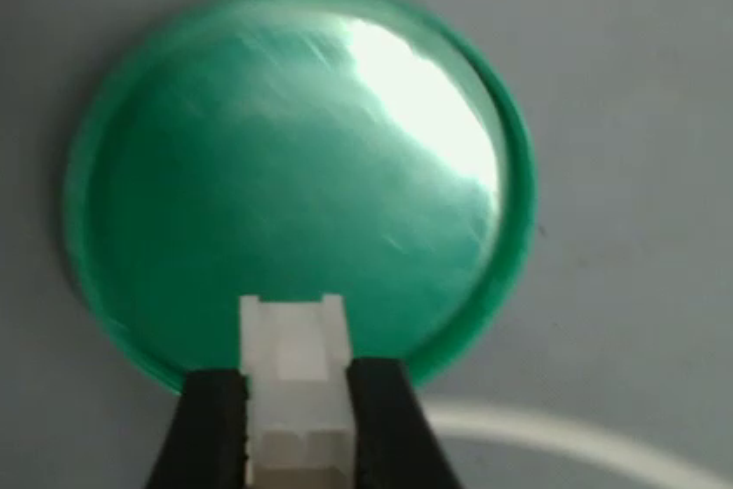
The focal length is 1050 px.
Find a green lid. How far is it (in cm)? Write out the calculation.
Location: (302, 143)
Edges: (66, 192), (534, 175)
Apparent size = sqrt((534 - 66)^2 + (192 - 175)^2) = 468 px
Physical size: about 8.7 cm
Depth = focal length * physical size / apparent size = 1050 * 8.7 / 468 = 19.5 cm
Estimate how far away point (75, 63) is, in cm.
19.3
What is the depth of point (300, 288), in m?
0.203
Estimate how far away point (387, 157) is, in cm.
19.5
